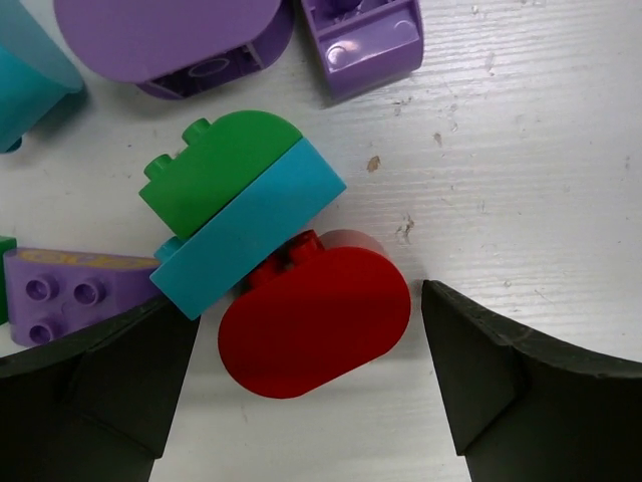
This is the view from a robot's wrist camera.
Question: A cursor meant for the green lego at (215, 166) was placed on the red lego at (313, 326) by mistake. Which direction, as seen in this photo, corrects it: right or left?
Answer: left

Question: After swapping the positions of the green lego at (215, 166) and the red lego at (313, 326) in an editor, which side of the green lego at (215, 166) is the red lego at (313, 326) on, left or right?
Answer: left

Question: If you read the image row by row starting at the top edge, which of the blue lego at (251, 242) or the red lego at (313, 326) comes up first?
Answer: the blue lego

